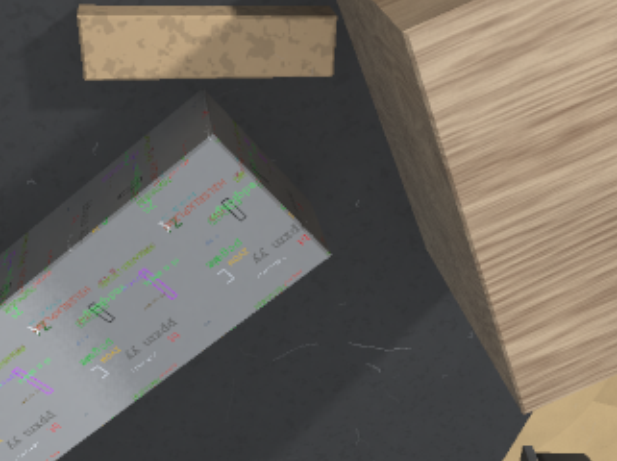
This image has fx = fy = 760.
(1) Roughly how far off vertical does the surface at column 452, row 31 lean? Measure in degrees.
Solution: 90
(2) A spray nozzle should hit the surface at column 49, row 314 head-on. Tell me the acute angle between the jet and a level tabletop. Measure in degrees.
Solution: 90
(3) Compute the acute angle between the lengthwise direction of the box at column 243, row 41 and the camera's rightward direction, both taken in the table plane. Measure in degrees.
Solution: 3
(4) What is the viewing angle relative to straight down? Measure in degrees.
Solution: 34
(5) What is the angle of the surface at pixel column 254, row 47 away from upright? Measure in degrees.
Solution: 90
